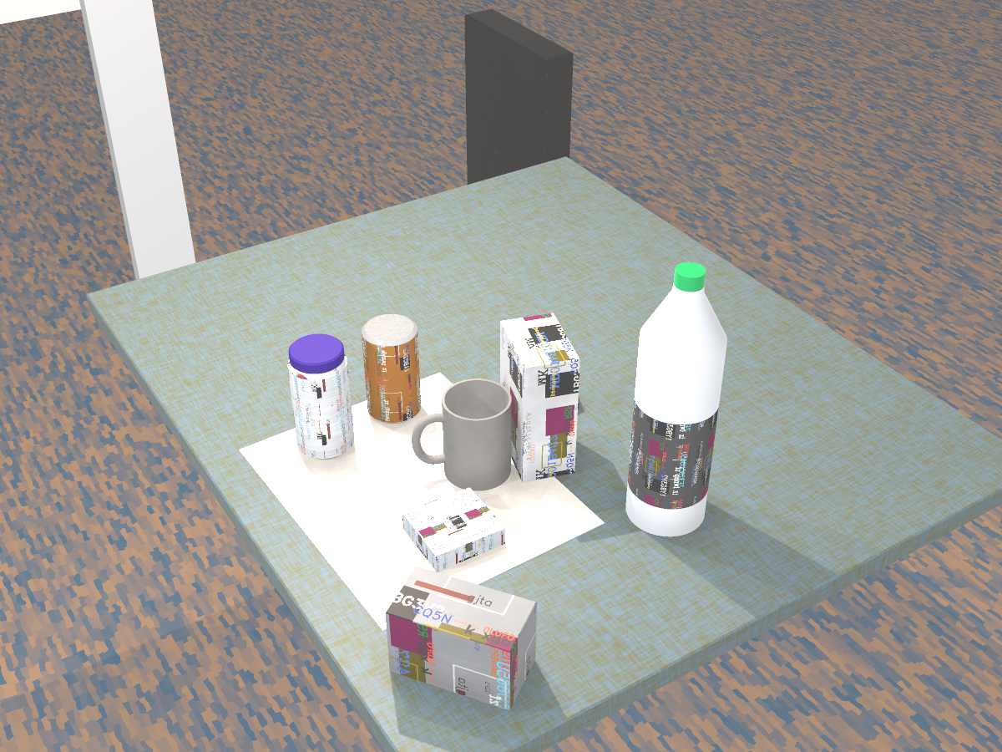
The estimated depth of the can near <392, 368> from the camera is 1.4 m.
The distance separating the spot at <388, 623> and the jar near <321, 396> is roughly 0.3 m.
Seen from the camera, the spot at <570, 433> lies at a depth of 1.4 m.
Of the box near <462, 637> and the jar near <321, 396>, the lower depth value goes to the box.
